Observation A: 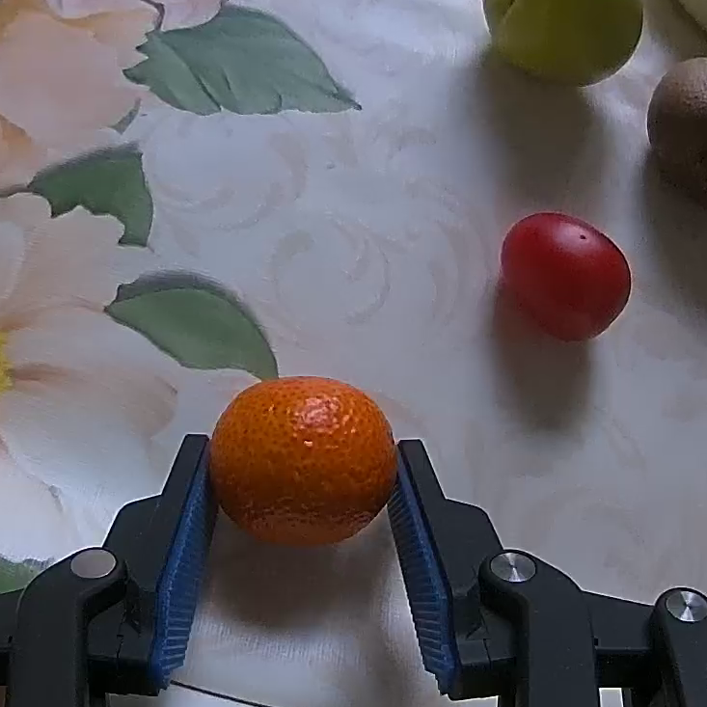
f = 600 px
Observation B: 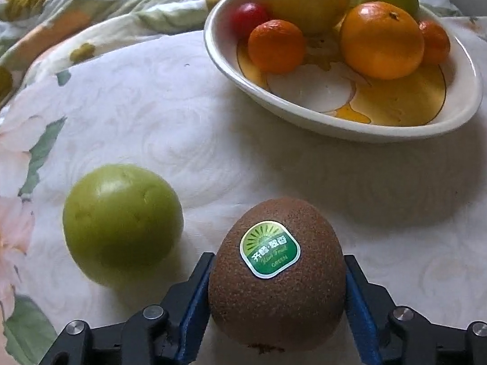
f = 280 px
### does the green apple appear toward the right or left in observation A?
right

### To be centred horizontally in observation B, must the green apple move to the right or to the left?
right

